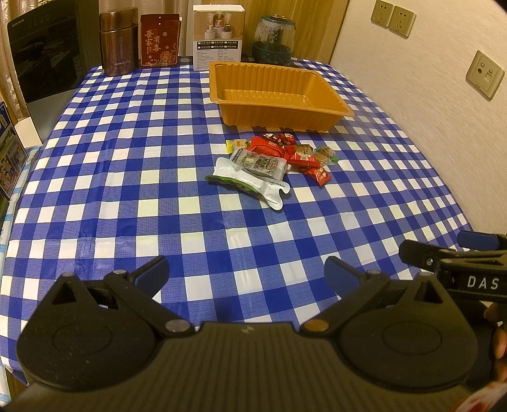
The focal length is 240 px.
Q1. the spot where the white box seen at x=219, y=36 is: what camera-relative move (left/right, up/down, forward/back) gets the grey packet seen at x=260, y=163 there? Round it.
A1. left 9 cm, up 37 cm, forward 17 cm

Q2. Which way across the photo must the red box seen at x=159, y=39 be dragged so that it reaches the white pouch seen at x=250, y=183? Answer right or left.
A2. right

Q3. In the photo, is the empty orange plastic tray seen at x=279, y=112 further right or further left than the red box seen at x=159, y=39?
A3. right

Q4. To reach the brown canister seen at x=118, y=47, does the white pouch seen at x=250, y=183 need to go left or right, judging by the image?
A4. left

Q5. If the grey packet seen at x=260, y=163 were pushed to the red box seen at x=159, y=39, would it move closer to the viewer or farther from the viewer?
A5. farther

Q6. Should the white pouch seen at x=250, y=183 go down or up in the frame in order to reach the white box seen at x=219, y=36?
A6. up

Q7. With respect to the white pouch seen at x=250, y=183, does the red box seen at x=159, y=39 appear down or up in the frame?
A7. up

